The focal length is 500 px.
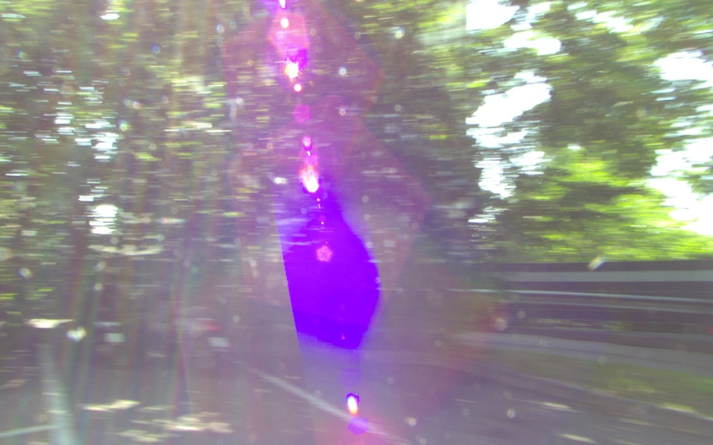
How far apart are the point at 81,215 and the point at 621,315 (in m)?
10.7

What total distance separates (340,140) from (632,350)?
6.82 meters

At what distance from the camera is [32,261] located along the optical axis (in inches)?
346

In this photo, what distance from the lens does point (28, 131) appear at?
7024mm

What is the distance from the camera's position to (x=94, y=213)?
9.57 m

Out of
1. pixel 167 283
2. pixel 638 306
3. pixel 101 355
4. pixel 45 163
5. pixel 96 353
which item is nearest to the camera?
pixel 45 163

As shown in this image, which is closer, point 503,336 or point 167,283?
point 167,283

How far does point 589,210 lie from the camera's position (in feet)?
22.7

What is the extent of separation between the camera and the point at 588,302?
34.6 feet

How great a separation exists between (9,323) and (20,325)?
61.9 inches

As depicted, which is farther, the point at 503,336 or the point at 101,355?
the point at 503,336

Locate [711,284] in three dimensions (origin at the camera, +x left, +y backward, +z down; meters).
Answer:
(-6.70, -9.77, 1.14)

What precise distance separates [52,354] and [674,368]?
9.41 m

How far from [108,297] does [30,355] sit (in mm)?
1479

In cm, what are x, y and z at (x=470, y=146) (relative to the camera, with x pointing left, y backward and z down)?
(-135, -614, -86)

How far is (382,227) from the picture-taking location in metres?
7.84

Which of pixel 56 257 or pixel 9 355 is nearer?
pixel 9 355

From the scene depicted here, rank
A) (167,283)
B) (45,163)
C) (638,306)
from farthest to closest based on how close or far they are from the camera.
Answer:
(638,306) > (167,283) > (45,163)

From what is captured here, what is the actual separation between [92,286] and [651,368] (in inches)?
362

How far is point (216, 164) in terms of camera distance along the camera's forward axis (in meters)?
8.58

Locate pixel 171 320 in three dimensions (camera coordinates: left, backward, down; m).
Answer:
(2.67, -6.92, 1.35)

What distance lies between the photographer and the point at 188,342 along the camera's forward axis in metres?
6.29

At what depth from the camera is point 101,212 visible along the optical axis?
9.72 meters
